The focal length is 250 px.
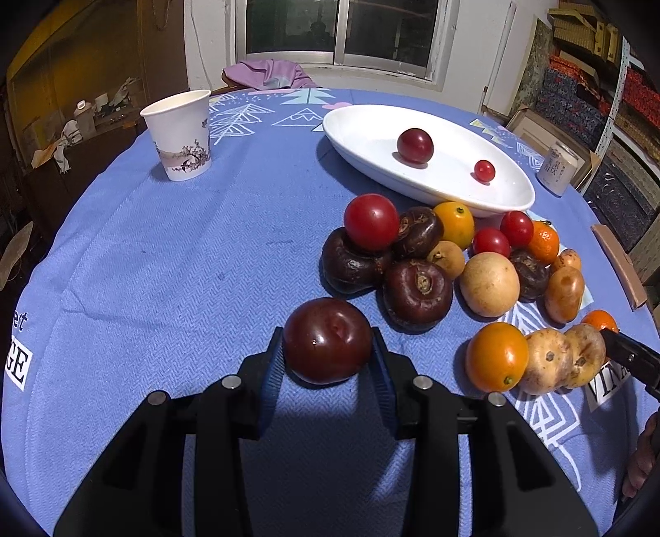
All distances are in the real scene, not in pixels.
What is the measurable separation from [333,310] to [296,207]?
115 mm

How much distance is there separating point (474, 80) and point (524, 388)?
162.1 cm

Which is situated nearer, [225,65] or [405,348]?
[405,348]

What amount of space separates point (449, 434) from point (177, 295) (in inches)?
6.06

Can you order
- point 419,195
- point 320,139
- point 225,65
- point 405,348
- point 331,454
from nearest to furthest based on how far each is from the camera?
point 331,454 < point 405,348 < point 419,195 < point 320,139 < point 225,65

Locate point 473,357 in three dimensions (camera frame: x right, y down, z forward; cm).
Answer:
(7.5, 4.3, 10.7)

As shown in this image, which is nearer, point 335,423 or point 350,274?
point 335,423

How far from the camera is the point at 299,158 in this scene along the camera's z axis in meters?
0.249

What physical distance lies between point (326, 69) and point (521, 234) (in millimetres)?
1335

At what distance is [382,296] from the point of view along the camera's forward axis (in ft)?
0.493

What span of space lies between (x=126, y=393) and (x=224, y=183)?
19.2cm

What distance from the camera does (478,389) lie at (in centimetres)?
11.4

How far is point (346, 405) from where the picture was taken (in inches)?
4.32

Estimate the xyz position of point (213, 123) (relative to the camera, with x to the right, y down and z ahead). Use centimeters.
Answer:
(-18.0, -23.8, 32.7)

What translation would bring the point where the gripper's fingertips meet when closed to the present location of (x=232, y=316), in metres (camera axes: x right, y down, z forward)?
(-0.052, -0.010, 0.004)

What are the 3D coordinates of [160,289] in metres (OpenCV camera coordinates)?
(-0.107, 0.011, 0.139)

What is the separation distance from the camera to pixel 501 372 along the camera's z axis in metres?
0.093

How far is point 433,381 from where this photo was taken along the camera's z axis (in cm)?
7.4

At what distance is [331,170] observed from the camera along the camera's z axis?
23.5 cm

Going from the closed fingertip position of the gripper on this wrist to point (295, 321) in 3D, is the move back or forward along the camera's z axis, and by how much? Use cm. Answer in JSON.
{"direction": "back", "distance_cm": 2.7}

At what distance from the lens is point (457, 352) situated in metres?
0.129

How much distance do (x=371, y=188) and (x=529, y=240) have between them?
147 mm

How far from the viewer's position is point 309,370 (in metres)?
0.098

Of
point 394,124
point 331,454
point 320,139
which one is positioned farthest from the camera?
point 394,124

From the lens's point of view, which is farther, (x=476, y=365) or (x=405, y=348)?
(x=405, y=348)

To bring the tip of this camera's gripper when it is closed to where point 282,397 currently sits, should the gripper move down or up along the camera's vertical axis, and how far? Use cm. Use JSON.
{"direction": "down", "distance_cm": 2.5}

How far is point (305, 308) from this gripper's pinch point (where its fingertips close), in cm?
3.2
